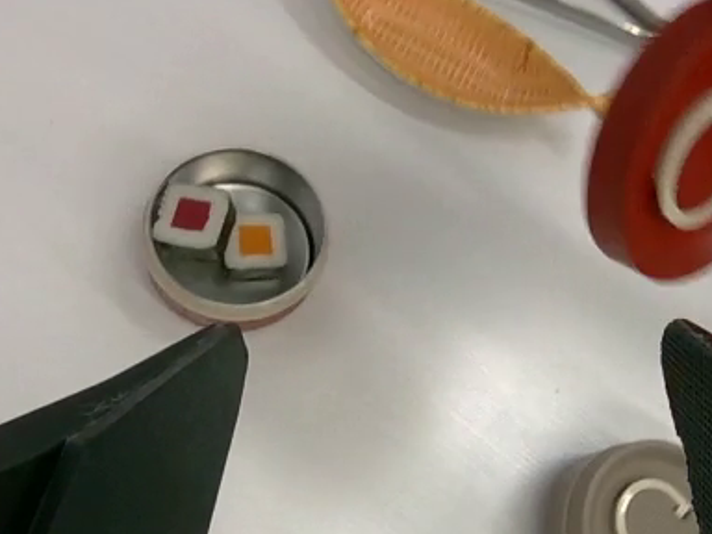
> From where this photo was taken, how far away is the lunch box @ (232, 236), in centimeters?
48.1
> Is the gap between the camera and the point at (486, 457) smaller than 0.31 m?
No
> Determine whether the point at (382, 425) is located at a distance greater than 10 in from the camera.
Yes
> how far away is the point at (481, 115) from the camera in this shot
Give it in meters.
0.593
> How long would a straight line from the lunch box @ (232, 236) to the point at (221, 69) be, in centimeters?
15.3
